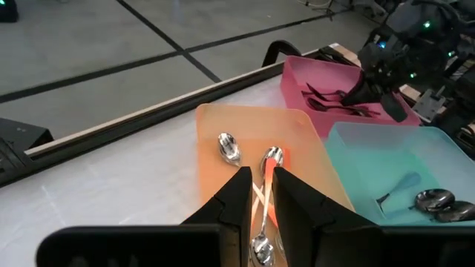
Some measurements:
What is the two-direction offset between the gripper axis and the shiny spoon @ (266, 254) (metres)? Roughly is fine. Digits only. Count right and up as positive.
+0.02, -0.17
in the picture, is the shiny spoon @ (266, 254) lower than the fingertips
yes
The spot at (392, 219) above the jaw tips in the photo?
no
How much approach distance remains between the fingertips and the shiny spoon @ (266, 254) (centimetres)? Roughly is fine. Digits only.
11
